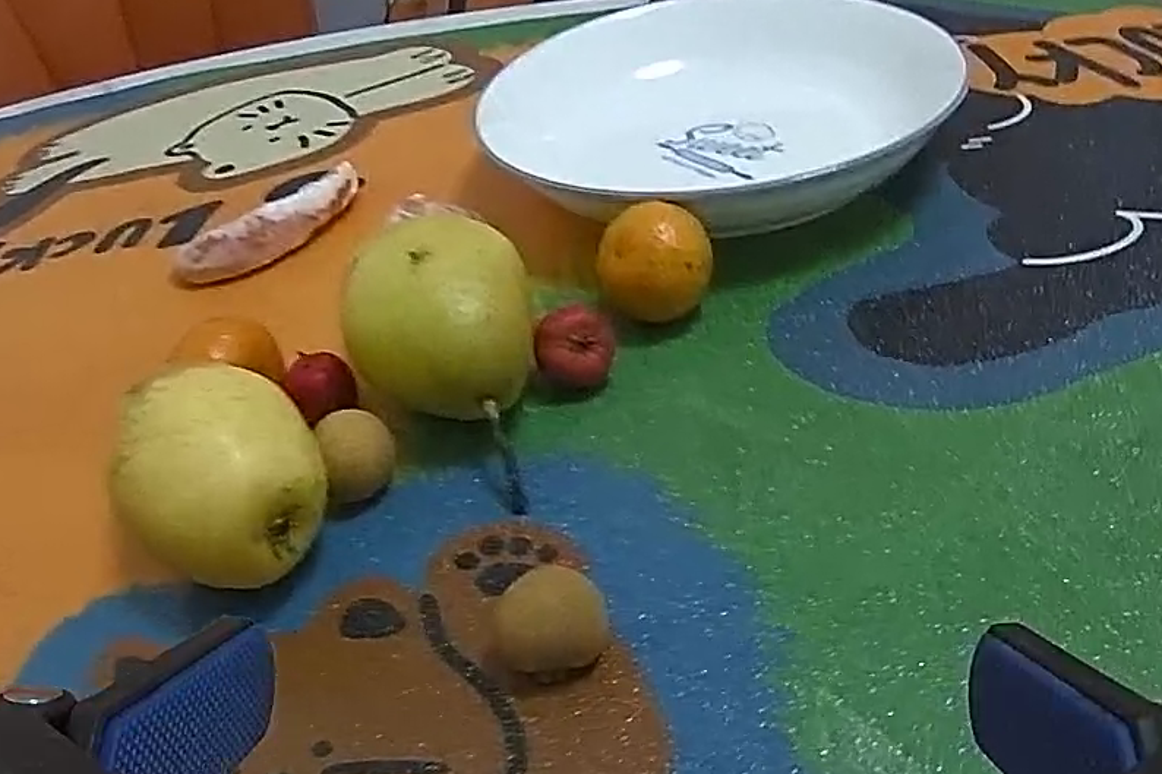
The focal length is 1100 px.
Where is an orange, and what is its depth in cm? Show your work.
Location: (653, 262)
Opposite edges: (654, 202), (654, 322)
Apparent span = 322 - 202 = 120 px
True span ≈ 4.0 cm
Depth = focal length * true span / apparent span = 1100 * 4.0 / 120 = 36.7 cm
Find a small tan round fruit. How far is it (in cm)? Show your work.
Location: (360, 452)
Opposite edges: (348, 408), (368, 500)
Apparent span = sqrt((368 - 348)^2 + (500 - 408)^2) = 94 px
True span ≈ 2.8 cm
Depth = focal length * true span / apparent span = 1100 * 2.8 / 94 = 32.8 cm
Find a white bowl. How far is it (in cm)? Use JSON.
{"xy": [758, 110], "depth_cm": 47.9}
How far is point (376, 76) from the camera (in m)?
0.625
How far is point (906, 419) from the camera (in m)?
0.315
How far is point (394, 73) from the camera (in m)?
0.620
